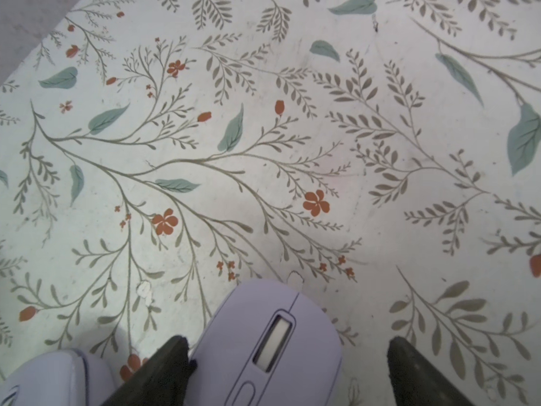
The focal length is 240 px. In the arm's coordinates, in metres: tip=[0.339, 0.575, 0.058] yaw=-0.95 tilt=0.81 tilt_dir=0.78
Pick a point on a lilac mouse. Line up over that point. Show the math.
Lilac mouse: at (267, 359)
Spot straight below the gripper: (289, 353)
Gap right in the image ≈ -0.008 m
Gap up in the image ≈ -0.001 m
Image right, in the arm's axes = (cos(yaw), sin(yaw)) = (cos(-0.95), sin(-0.95)) = (0.582, -0.813)
Image up, in the arm's axes = (-sin(yaw), cos(yaw)) = (0.813, 0.582)
Move = gap right × image right + gap up × image up = -0.008 × (0.582, -0.813) + (-0.001) × (0.813, 0.582) = (-0.005, 0.006) m
New position = tip + move = (0.339, 0.575) + (-0.005, 0.006) = (0.334, 0.581) m
Length of the move = √((-0.005)² + 0.006²) = 0.008 m
Lined up to begin with (within 0.02 m)? 0.008 < 0.02, so yes
